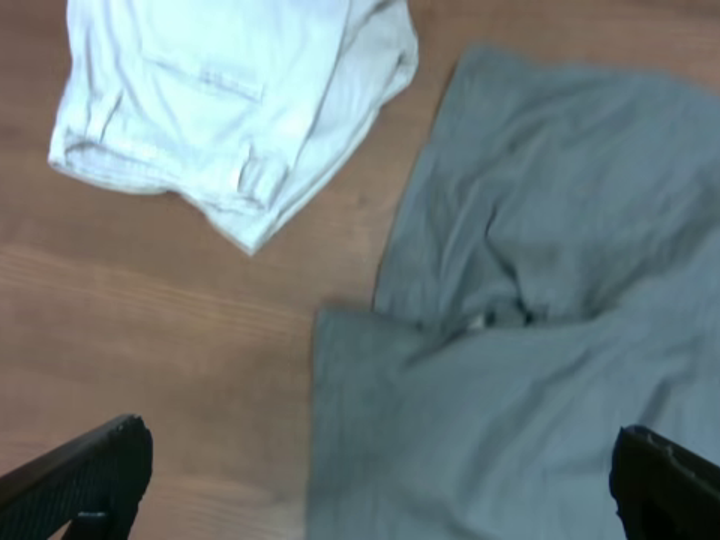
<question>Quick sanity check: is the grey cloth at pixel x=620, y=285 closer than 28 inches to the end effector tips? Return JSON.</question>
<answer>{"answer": true}</answer>
